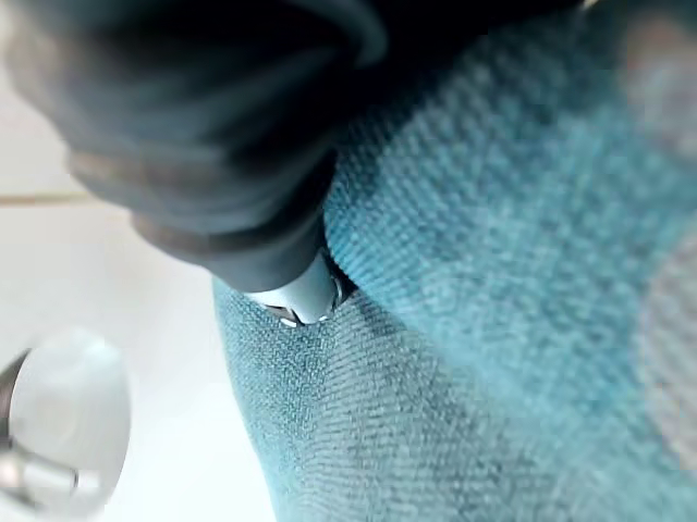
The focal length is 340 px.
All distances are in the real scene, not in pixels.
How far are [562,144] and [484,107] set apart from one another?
0.053 feet

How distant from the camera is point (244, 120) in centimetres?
6.4

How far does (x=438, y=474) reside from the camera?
108 mm

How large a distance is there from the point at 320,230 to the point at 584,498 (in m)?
0.090

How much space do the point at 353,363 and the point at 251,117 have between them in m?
0.092

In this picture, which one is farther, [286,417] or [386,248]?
[286,417]

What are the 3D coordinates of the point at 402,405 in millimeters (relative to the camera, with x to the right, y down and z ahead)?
(24, 44, 118)

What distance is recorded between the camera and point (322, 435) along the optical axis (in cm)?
13.8

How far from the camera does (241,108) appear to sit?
62 millimetres

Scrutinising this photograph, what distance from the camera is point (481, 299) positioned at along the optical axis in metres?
0.083

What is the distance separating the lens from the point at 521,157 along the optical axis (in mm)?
68

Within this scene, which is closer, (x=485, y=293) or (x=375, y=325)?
(x=485, y=293)

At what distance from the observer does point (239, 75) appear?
0.179 ft

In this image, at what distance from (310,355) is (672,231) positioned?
0.358 ft

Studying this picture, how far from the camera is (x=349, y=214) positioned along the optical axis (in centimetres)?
9.9

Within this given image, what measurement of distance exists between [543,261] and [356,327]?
6.7cm

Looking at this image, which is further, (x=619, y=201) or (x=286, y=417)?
(x=286, y=417)

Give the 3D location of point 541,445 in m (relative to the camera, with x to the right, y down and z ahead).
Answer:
(0.050, 0.040, 0.083)

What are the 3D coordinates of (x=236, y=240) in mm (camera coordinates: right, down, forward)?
(-26, -10, 92)

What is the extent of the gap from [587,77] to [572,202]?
22mm

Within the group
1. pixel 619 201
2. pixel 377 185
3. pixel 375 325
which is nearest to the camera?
pixel 619 201

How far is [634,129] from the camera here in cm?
5.8

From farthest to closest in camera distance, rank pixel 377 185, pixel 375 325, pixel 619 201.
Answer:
pixel 375 325
pixel 377 185
pixel 619 201
